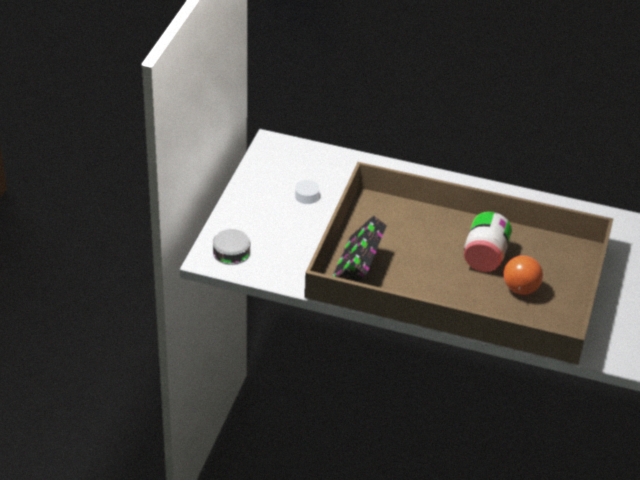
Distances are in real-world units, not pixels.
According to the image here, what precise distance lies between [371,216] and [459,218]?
0.203m

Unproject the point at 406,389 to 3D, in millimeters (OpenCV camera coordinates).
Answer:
(251, 434, 4124)

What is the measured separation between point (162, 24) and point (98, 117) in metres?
0.625

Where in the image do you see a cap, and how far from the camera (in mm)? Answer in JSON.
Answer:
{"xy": [307, 192], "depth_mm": 3292}

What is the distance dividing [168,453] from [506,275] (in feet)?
3.380

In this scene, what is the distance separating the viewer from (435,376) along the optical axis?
416.6cm

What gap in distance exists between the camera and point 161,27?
5463 mm

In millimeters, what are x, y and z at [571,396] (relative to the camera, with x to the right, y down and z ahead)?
(730, 454, 4127)

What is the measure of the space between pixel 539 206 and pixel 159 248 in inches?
33.93

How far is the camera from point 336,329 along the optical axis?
429.4 centimetres

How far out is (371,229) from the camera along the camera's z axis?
3.101m

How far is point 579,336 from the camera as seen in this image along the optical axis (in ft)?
9.550

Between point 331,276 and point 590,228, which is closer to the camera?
point 331,276

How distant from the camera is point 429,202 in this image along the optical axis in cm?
331.3

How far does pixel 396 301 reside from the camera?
299.6 cm

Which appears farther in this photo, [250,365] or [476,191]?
[250,365]

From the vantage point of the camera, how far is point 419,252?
319.0cm

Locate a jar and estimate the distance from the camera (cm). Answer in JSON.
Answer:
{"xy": [487, 241], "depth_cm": 309.7}
